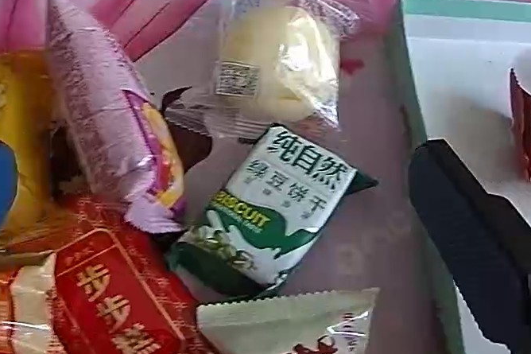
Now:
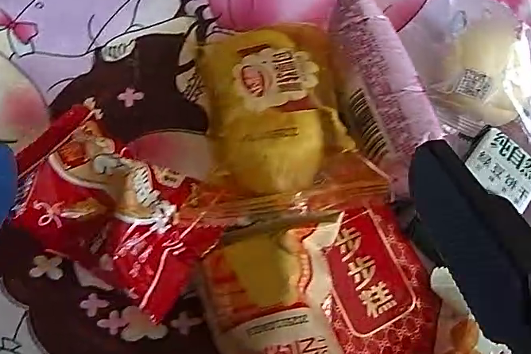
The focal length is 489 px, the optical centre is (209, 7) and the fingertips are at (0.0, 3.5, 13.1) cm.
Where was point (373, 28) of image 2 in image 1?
[76, 43]
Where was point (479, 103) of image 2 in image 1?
[254, 100]
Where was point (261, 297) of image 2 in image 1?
out of view
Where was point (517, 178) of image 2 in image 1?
[308, 186]
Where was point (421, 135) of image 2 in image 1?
[119, 161]
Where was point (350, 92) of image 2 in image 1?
[59, 119]
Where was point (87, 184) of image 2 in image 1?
out of view
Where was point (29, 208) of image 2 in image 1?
out of view
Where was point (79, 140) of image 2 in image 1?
out of view
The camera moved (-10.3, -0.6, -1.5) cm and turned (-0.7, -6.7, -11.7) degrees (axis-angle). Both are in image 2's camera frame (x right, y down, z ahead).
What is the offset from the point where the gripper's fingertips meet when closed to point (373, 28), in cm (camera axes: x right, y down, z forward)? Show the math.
Match in image 1: (76, 43)
Lens distortion: small
With the camera's turn undone = (76, 43) rotated by (0.7, 6.7, 11.7) degrees = (132, 15)
Shift in x = 132 − 373 = -241 px
Pixels from centre = 132 − 209 = -77 px
Depth = (focal length × move right − pixels from centre × move ahead) / shift = (489 × (-10.3) − (-77) × (-1.5)) / (-241) = (-5036.7 − 115.5) / (-241) = -5152.2 / (-241) = 21.4 cm
Right of the camera ≈ 7.5 cm
Down from the camera ≈ 0.9 cm
From the fingertips = (right, down, depth) − fingertips = (7.5, 0.9, 21.4) − (0.0, 3.5, 13.1) = (7.5, -2.6, 8.3) cm
Between the fingers? no
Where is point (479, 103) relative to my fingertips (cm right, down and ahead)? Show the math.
Match in image 1: (254, 100)
Lens distortion: too large to triangulate
Estimated depth ≈ 21.7 cm
Right of the camera ≈ 13.7 cm
Down from the camera ≈ 4.9 cm
From the fingertips = (right, down, depth) − fingertips = (13.7, 4.9, 21.7) − (0.0, 3.5, 13.1) = (13.7, 1.4, 8.6) cm
Between the fingers? no
